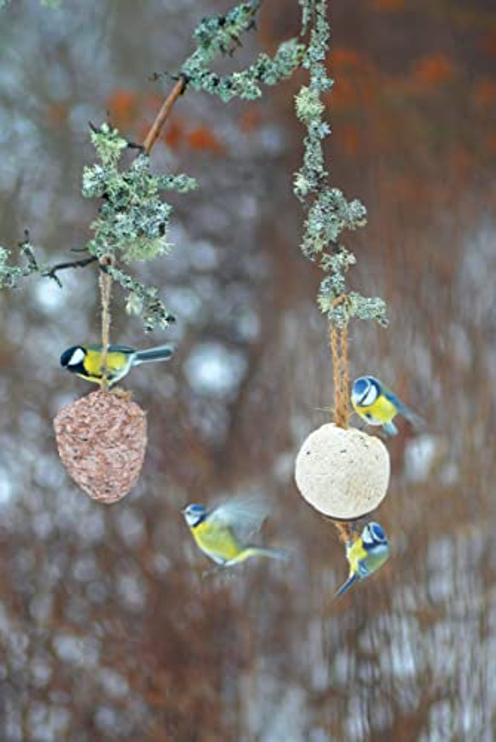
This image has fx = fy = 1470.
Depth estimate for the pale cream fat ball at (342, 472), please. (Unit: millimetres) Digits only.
1617

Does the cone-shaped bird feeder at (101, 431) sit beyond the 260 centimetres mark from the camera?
no

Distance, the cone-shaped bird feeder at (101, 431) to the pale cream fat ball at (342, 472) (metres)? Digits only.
0.267

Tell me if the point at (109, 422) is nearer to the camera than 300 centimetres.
yes

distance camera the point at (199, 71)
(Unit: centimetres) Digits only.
136.3

